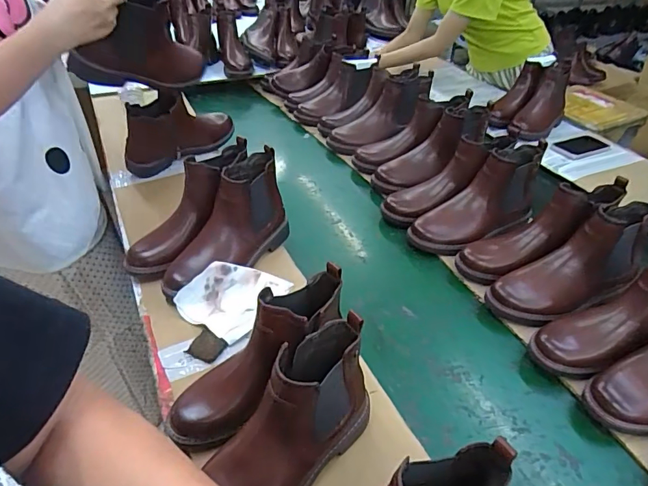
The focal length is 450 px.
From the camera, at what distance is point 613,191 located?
2.468ft

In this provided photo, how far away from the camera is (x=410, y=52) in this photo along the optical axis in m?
1.382

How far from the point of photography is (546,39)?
4.438ft

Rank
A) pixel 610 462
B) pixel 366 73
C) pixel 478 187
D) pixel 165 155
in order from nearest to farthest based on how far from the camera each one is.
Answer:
pixel 610 462
pixel 478 187
pixel 165 155
pixel 366 73

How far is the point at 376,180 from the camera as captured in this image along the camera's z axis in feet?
3.325

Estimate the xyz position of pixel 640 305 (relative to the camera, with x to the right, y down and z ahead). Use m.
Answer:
(0.442, 0.087, 0.624)

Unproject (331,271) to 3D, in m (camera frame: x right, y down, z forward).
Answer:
(0.009, 0.035, 0.538)

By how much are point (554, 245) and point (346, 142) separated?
56.1 cm

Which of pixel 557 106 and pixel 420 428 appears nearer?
pixel 420 428

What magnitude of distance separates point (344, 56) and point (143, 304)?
0.917 meters

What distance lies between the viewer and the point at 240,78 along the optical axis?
4.669 feet

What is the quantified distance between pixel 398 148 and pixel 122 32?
602 mm

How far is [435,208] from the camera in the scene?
0.869 m

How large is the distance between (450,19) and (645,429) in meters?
1.123

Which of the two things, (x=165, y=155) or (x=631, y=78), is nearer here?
(x=165, y=155)

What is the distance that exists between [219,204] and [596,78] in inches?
89.87

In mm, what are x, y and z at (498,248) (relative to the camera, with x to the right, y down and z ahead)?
(308, 10, 788)

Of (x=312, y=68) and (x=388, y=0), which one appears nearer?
(x=312, y=68)

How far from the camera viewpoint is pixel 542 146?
843mm

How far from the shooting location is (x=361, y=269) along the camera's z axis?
811mm

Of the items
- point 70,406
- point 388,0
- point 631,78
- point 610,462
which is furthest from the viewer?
point 631,78

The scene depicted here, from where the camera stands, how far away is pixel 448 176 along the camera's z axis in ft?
2.934

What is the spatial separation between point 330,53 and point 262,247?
807mm
